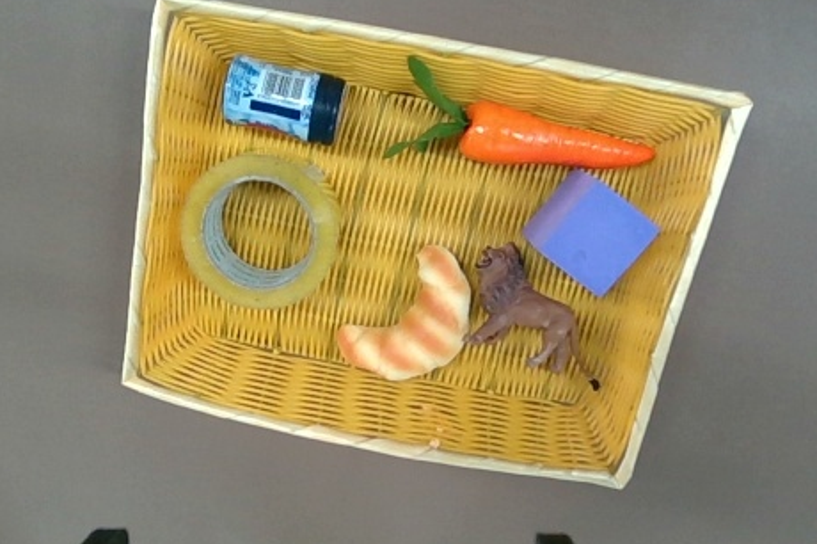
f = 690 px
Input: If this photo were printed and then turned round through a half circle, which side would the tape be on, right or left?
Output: Right
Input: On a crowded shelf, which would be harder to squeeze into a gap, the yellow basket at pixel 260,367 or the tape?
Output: The yellow basket
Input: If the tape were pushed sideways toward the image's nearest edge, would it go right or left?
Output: Left
